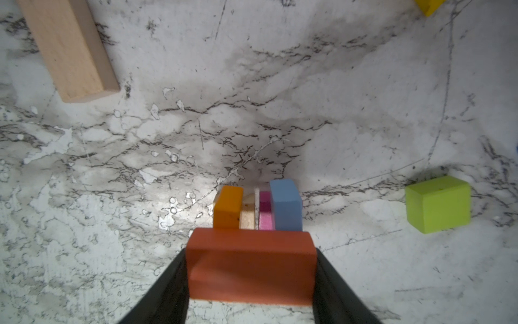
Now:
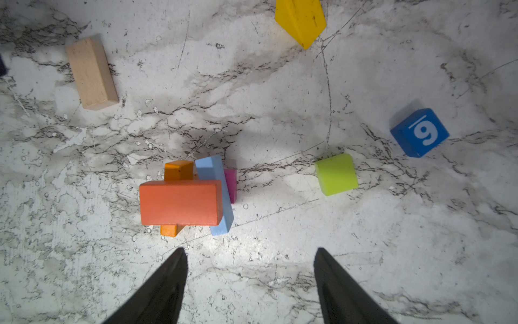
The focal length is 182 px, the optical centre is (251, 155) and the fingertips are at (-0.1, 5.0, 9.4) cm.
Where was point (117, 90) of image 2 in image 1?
[115, 71]
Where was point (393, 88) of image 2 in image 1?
out of view
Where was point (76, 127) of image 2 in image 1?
[55, 128]
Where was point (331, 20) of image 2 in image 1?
out of view
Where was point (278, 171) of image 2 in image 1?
[355, 196]
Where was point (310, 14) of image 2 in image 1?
out of view
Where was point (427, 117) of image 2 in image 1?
out of view
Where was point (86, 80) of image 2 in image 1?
[61, 54]
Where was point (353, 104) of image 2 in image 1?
[477, 108]
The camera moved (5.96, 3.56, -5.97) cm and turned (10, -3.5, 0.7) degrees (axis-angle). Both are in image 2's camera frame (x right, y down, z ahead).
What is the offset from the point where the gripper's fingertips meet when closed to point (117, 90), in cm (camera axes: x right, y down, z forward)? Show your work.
In image 1: (115, 71)
Lens distortion: small
Without the rotation = (115, 71) rotated by (-10, 3.5, -0.7) degrees = (138, 111)
Parallax in x = 138 - 117 = 21 px
Pixels from centre = 138 - 251 = -113 px
Depth = (focal length * move right - pixels from centre * move ahead) / parallax = (182 * 5.96 - (-113) * (-5.97)) / 21 = (1084.72 - 674.61) / 21 = 410.11 / 21 = 19.5 cm
Right of the camera: about -14.4 cm
Down from the camera: about -6.6 cm
From the fingertips = (right, down, depth) - fingertips = (-14.4, -6.6, 19.5) - (-0.1, 5.0, 9.4) = (-14.3, -11.6, 10.1) cm
Would the fingertips close on that exact spot? no
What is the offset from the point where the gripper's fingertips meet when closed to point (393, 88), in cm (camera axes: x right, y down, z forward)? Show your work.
In image 1: out of view, so can't triangulate
Depth: about 17.1 cm
Right of the camera: about 13.4 cm
Down from the camera: about -6.0 cm
From the fingertips = (right, down, depth) - fingertips = (13.4, -6.0, 17.1) - (-0.1, 5.0, 9.4) = (13.5, -11.0, 7.7) cm
Would the fingertips close on that exact spot? no
